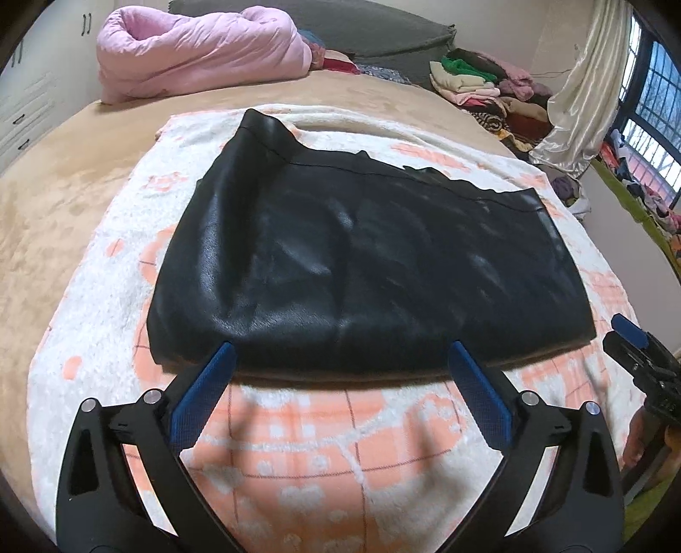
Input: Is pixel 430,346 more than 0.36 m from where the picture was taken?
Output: no
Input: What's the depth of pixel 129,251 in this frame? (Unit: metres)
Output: 0.19 m
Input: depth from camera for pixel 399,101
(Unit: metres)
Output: 0.85 m
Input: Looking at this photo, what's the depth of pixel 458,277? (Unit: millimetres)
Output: 194 mm
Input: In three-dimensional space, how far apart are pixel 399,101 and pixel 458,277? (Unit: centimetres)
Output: 95 cm
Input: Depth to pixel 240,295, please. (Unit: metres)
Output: 0.14 m
